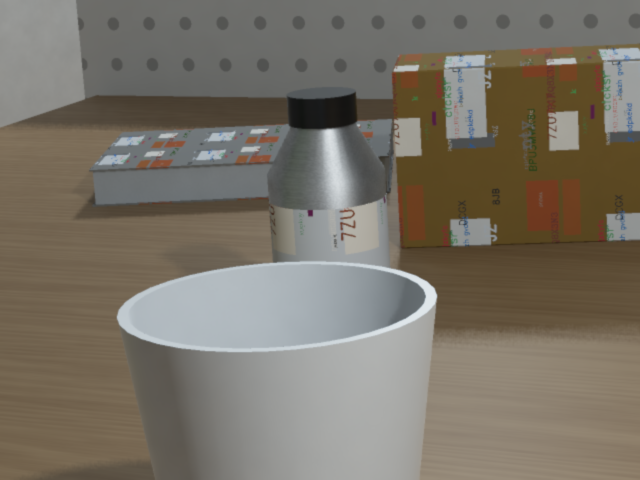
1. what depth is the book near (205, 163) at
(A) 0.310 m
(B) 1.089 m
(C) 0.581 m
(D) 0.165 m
(B)
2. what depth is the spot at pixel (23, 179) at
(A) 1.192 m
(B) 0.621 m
(A)
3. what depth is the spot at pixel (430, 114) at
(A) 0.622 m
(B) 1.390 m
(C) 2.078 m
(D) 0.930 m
(D)
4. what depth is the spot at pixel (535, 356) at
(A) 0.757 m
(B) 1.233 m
(A)
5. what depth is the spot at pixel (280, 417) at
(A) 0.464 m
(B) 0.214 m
(A)
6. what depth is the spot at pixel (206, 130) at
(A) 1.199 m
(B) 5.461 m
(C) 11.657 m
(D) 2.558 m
(A)
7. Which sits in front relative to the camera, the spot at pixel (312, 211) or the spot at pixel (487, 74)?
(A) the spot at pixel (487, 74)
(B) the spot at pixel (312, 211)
(B)
